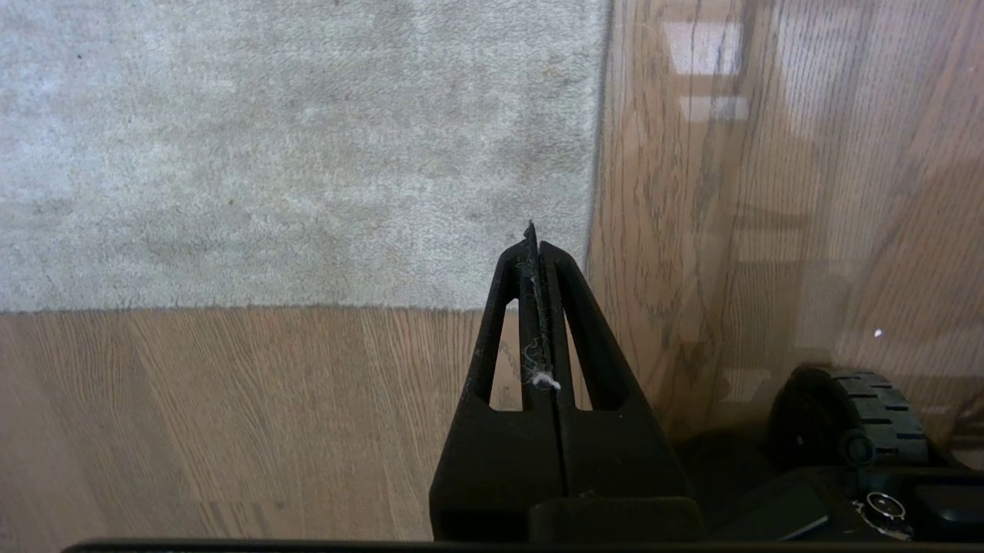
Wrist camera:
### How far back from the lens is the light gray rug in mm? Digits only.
445

